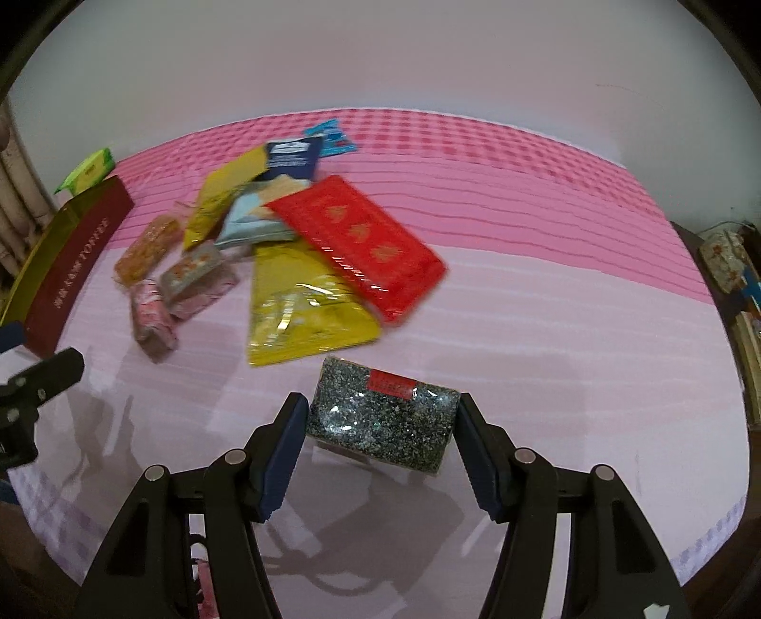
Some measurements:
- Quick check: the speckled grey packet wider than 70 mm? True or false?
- false
